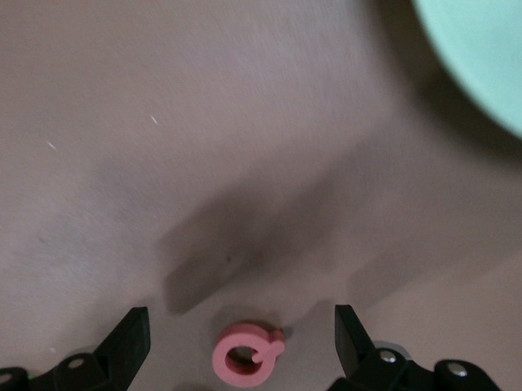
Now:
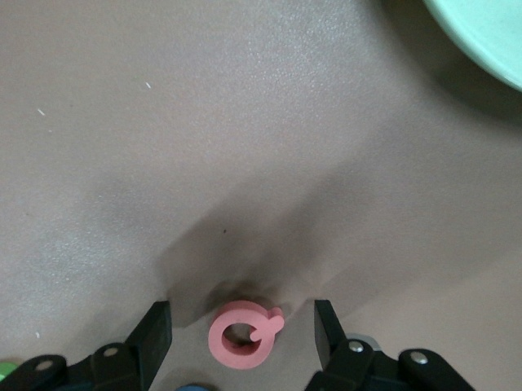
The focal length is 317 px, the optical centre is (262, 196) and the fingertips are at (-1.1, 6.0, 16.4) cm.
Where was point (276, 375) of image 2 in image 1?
out of view
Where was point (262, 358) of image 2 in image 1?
[263, 377]
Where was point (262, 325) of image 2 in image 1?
[263, 348]
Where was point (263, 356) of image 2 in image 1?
[265, 376]
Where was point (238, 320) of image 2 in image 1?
[240, 343]
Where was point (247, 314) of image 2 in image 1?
[249, 338]
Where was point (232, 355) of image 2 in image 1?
[234, 374]
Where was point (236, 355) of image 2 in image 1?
[238, 374]
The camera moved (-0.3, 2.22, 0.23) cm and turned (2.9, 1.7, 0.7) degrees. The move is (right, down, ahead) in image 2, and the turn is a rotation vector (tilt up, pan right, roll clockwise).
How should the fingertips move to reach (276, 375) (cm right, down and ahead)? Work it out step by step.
Same point in image 1: out of view, so can't triangulate
Depth ≈ 16.4 cm
Right of the camera = (x - centre x) × depth / focal length = (276 - 262) × 16.4 / 317 = 0.7 cm
Down from the camera = (y - centre y) × depth / focal length = (375 - 196) × 16.4 / 317 = 9.3 cm
From the fingertips = (right, down, depth) - fingertips = (0.7, 9.3, 16.4) - (-1.1, 6.0, 16.4) = (1.8, 3.3, 0.0) cm
Would the fingertips close on that exact spot? no
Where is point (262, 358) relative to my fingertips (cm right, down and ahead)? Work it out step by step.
Same point in image 1: (263, 377)
Lens distortion: small
With the camera's turn undone = (263, 377) rotated by (-2.9, -1.7, -0.7) degrees = (256, 399)
Parallax in y = 399 - 358 = 41 px
Pixels from centre = 399 - 196 = 203 px
Depth = (focal length × move down - pixels from centre × move ahead) / parallax = (317 × 2.22 - 203 × 0.23) / 41 = (703.74 - 46.69) / 41 = 657.05 / 41 = 16.0 cm
Right of the camera = (x - centre x) × depth / focal length = (262 - 262) × 16.0 / 317 = 0.0 cm
Down from the camera = (y - centre y) × depth / focal length = (358 - 196) × 16.0 / 317 = 8.2 cm
From the fingertips = (right, down, depth) - fingertips = (0.0, 8.2, 16.0) - (-1.1, 6.0, 16.4) = (1.1, 2.2, -0.4) cm
Would the fingertips close on that exact spot? no
